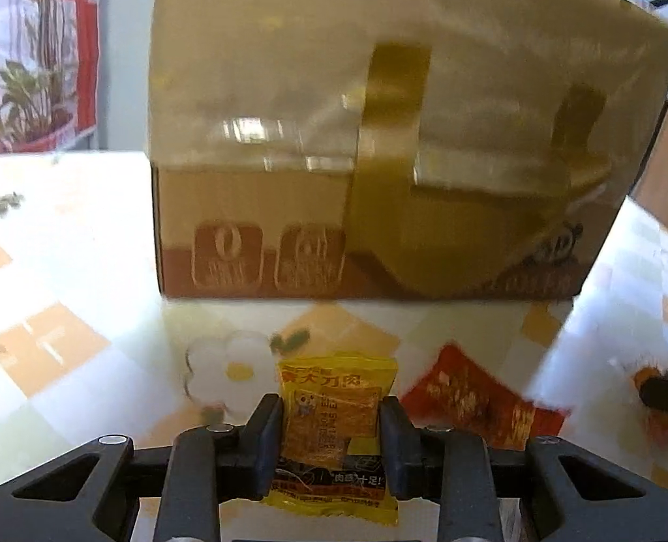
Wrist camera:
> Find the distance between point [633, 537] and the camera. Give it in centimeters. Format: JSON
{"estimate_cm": 5.3}
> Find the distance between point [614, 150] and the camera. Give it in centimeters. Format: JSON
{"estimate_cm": 26.1}
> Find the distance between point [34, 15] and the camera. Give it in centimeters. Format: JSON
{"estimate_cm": 88.1}
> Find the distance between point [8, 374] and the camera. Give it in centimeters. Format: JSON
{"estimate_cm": 20.0}
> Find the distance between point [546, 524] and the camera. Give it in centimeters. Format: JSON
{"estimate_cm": 7.0}
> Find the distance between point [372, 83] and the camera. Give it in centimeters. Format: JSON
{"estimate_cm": 21.3}
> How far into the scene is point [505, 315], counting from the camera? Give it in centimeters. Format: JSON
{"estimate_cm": 31.0}
